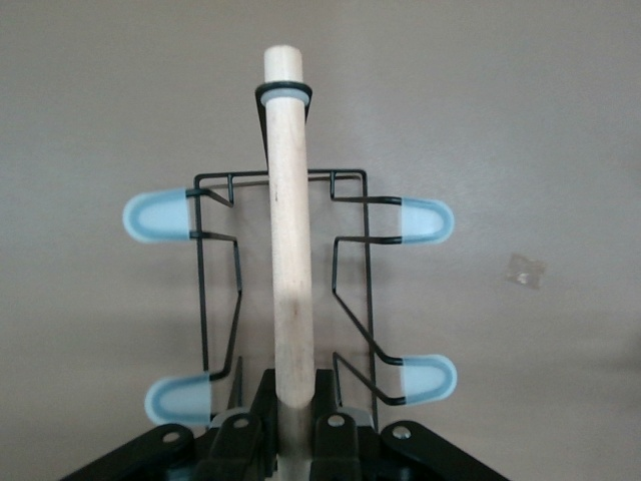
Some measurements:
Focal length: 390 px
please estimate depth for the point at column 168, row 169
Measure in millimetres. about 322 mm
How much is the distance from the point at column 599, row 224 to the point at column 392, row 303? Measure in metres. about 0.180 m
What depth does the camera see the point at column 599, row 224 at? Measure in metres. about 0.312 m
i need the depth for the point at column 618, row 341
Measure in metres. about 0.309 m
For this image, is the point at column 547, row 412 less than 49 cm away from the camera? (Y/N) Y
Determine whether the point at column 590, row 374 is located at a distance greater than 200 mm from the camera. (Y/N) Y
